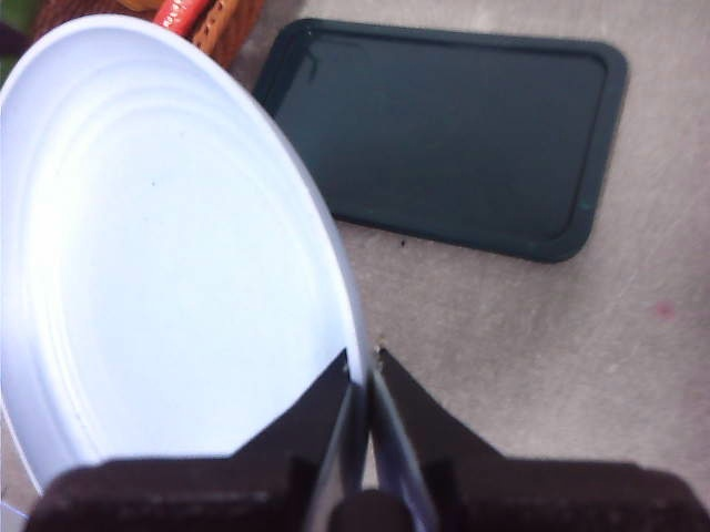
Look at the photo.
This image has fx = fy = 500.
true length of the tray: 11 inches
closer to viewer the tray vs the plate: the plate
